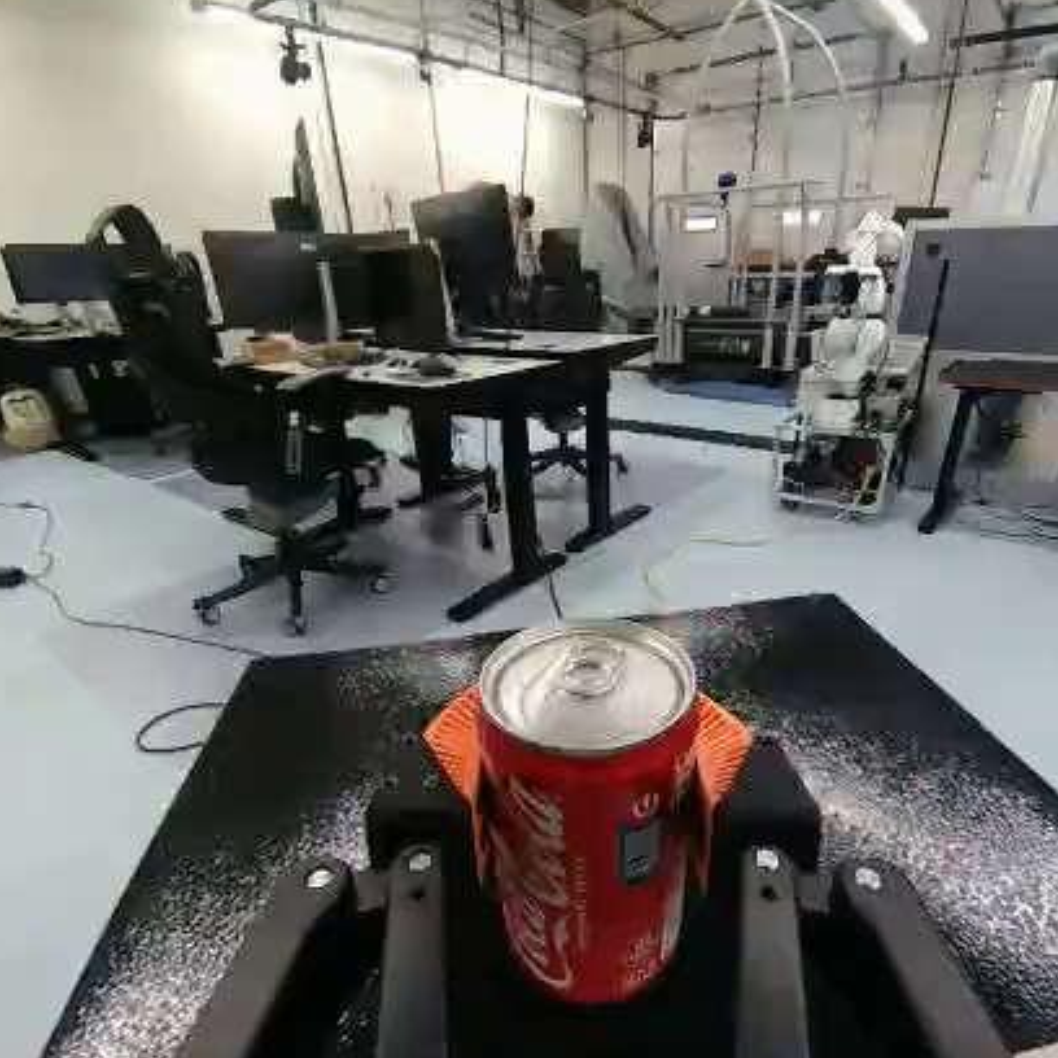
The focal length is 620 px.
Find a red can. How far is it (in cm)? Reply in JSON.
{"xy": [584, 704], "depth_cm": 15.5}
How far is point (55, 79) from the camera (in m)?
3.898
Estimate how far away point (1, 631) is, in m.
2.109
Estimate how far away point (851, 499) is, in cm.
276.1
